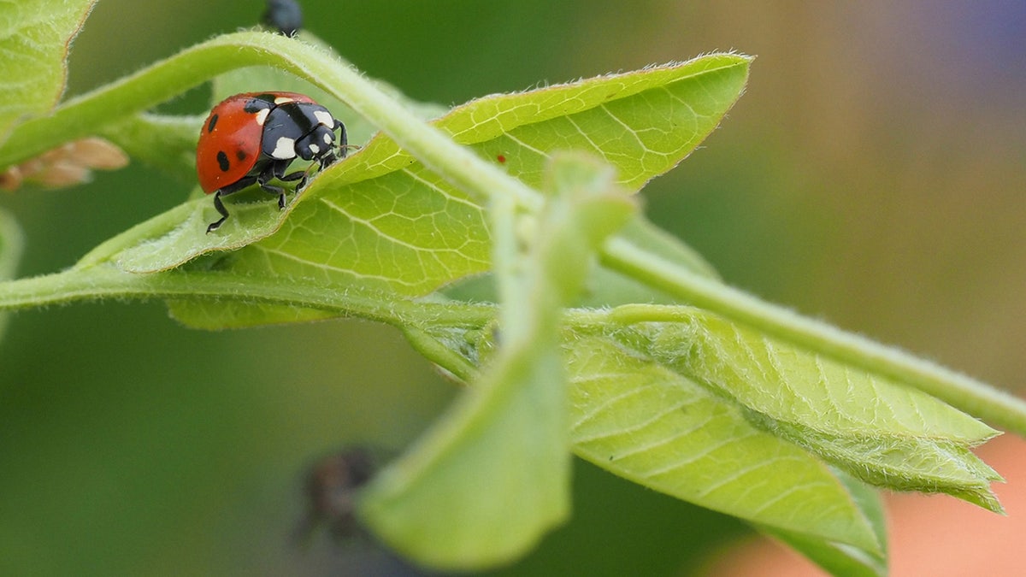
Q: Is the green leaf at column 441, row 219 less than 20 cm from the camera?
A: Yes
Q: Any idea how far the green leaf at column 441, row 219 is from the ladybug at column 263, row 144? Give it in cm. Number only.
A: 1.4
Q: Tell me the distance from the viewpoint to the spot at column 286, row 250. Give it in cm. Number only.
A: 6.9
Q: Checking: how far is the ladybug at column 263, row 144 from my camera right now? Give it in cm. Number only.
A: 7.8
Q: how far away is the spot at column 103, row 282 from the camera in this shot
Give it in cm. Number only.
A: 6.8
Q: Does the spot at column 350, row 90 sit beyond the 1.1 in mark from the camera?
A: Yes
